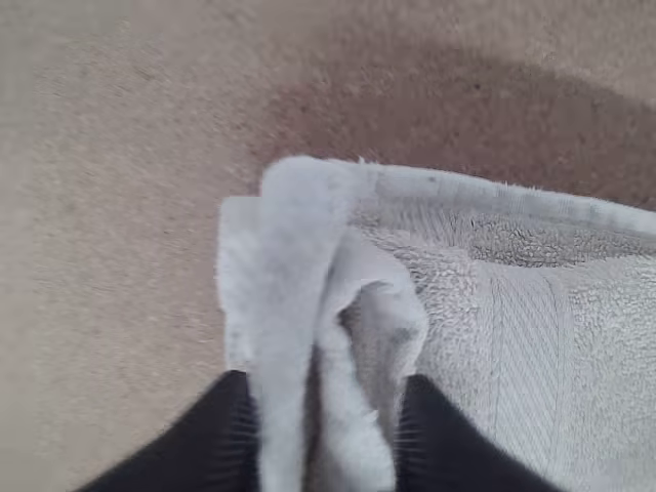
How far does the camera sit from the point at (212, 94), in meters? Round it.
0.17 m.
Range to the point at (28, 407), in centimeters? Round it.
20 cm.
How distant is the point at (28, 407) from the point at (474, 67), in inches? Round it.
8 in.
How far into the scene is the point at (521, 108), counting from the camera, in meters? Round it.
0.16 m.
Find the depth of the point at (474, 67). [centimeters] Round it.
16 cm.
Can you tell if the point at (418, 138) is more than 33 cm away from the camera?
No.
